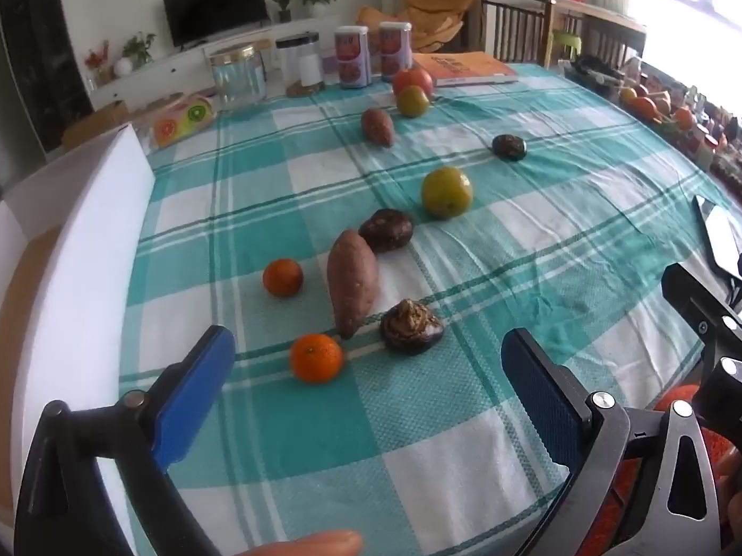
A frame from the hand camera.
If a gradient fades the image to black at its bottom edge, which of the sweet potato seen at 350,269 or the small orange seen at 315,355 would be dimmed more?
the small orange

Scanning upward from the bottom edge of the image, which of the sweet potato seen at 350,269 or the small orange seen at 315,355 do you hit last?
the sweet potato

